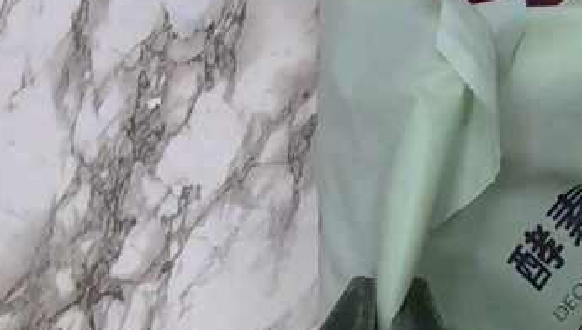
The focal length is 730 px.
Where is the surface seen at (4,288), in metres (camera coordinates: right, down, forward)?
(-0.161, 0.072, 0.449)

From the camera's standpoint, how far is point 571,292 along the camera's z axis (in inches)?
6.06

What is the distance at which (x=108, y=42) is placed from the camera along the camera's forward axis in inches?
17.89

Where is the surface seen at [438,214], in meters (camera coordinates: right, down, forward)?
(0.028, 0.009, 0.133)

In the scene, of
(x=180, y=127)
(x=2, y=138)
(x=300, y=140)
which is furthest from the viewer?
(x=2, y=138)

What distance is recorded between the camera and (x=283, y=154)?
403mm

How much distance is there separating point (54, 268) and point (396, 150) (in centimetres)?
34.7

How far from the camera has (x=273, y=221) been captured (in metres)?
0.398

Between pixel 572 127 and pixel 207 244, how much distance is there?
0.948 ft

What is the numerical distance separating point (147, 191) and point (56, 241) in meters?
0.062

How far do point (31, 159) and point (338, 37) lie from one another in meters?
0.349

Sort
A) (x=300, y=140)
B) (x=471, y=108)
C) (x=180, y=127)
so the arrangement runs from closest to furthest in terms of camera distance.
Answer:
(x=471, y=108) < (x=300, y=140) < (x=180, y=127)

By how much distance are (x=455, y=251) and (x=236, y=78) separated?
0.947ft

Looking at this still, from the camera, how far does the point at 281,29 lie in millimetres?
417

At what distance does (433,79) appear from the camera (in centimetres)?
13.1

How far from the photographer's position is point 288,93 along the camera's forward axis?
0.408 m

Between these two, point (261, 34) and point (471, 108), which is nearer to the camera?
point (471, 108)

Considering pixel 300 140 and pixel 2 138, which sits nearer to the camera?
pixel 300 140

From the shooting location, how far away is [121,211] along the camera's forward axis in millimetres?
431

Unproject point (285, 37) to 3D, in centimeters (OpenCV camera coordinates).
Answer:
(-0.1, -7.0, 41.5)

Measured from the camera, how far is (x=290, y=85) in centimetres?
40.8

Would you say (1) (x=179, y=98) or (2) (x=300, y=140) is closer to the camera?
(2) (x=300, y=140)

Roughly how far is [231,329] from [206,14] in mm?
178
